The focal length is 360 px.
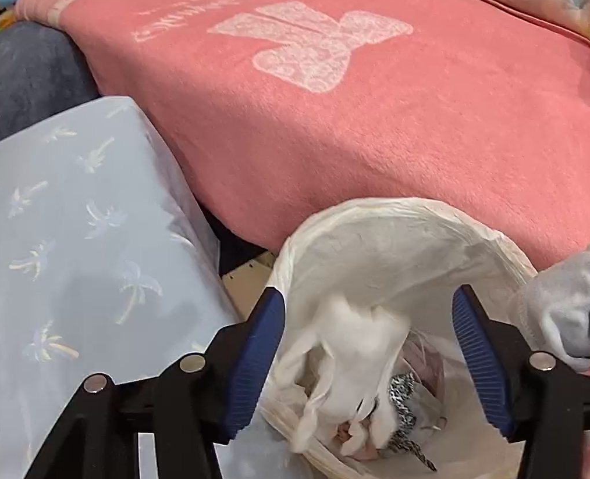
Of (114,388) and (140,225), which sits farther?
(140,225)

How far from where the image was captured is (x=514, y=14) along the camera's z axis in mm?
586

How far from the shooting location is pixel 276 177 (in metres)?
0.391

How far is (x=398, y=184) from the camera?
0.312 metres

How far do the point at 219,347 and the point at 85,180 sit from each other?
31.4 centimetres

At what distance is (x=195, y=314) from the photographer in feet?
0.832

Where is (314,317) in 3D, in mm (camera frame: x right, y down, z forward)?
(19, 82, 371)

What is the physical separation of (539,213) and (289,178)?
257mm

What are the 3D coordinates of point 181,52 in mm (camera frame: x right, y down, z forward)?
(-151, -222, 386)

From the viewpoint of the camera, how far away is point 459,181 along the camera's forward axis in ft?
0.951

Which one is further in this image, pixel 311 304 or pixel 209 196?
pixel 209 196

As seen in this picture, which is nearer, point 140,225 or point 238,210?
point 140,225

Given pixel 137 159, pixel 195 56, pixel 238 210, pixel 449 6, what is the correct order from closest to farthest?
1. pixel 137 159
2. pixel 195 56
3. pixel 238 210
4. pixel 449 6

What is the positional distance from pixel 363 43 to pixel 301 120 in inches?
7.28

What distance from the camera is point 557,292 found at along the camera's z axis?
11.5 cm

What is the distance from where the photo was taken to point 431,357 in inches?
16.10

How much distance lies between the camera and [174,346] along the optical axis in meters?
0.239

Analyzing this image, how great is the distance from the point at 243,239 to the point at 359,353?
230 millimetres

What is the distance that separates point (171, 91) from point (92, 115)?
110mm

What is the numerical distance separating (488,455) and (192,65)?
49.0 cm

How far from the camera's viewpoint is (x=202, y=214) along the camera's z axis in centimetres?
49.3

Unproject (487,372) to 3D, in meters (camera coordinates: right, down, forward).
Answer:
(0.047, 0.035, 0.077)

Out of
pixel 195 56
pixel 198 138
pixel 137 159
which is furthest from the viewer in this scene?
pixel 198 138
